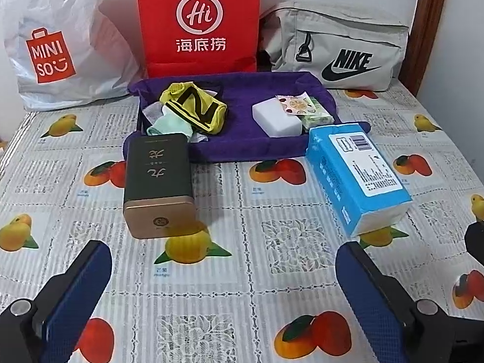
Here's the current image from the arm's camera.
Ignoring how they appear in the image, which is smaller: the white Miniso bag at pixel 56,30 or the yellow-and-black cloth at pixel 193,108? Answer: the yellow-and-black cloth
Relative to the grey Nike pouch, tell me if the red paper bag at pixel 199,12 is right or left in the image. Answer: left
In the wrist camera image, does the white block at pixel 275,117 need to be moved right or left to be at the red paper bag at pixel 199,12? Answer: left
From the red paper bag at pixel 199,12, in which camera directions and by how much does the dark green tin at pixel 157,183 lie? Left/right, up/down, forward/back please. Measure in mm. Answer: 29 mm left / 299 mm down / 174 mm back
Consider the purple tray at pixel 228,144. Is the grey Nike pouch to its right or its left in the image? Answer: right
